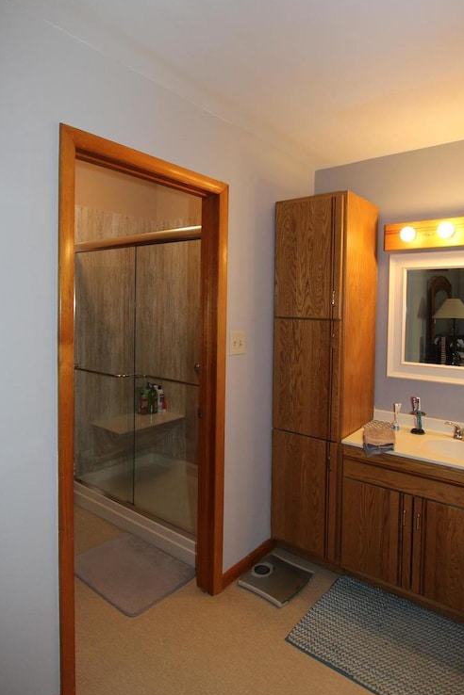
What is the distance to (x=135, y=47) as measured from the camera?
5.40 feet

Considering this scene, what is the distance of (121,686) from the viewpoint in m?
1.86

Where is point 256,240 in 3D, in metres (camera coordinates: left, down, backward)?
(-0.15, -0.63, -2.47)

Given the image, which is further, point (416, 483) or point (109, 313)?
point (109, 313)

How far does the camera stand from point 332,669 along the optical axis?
1.94 meters

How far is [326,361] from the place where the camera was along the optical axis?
242 centimetres

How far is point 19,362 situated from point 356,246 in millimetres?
1847

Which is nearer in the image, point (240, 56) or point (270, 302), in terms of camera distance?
point (240, 56)

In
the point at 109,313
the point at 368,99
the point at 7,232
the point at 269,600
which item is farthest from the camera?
the point at 109,313

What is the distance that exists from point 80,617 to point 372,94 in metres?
2.93

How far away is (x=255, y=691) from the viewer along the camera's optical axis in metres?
1.84

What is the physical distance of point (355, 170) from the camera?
279 cm

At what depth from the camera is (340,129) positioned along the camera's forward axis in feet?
7.56

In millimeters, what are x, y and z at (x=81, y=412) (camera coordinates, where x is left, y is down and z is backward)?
(1272, 537, -3757)

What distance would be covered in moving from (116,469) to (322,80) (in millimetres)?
3065

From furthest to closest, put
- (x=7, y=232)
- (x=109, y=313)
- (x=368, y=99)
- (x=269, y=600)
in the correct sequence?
(x=109, y=313) > (x=269, y=600) > (x=368, y=99) > (x=7, y=232)

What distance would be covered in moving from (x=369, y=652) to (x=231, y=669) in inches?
25.1

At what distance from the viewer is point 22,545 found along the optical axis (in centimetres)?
157

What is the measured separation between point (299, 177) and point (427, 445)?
6.12 feet

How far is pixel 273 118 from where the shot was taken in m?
2.23

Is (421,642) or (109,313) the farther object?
(109,313)

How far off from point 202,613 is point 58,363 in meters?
1.55

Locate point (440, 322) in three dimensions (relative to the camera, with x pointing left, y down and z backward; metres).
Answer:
(-1.27, -0.16, -2.51)
